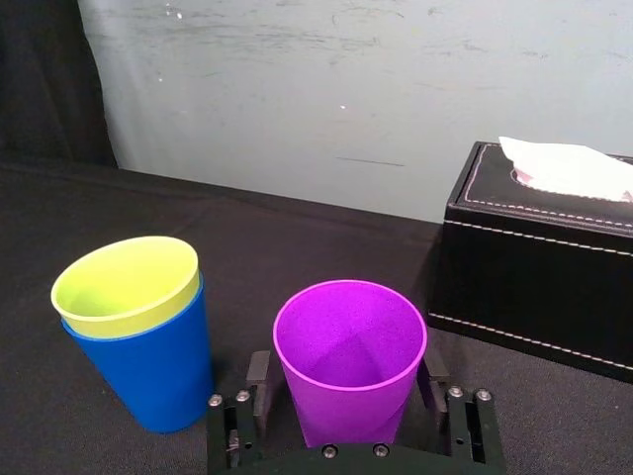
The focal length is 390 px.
In this photo, of pixel (566, 31) and pixel (201, 226), the one closer to the camera is pixel (201, 226).
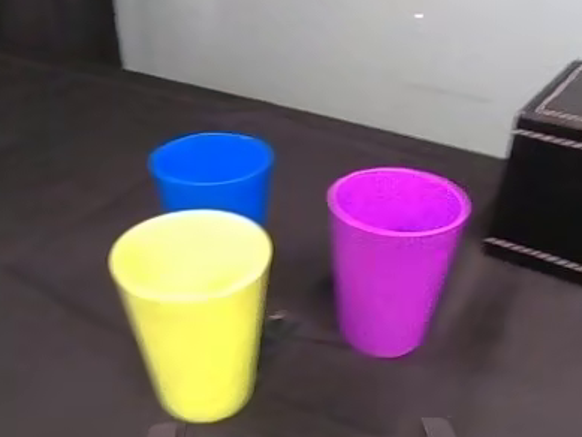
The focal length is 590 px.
In this photo, of pixel (38, 112) and pixel (500, 29), the one closer to the camera is pixel (38, 112).
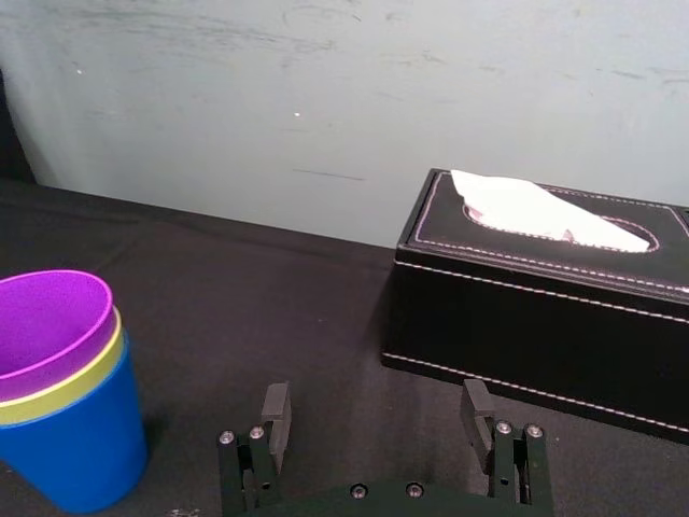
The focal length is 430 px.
In this photo, of pixel (57, 158) and pixel (588, 301), the one closer to the camera is pixel (588, 301).
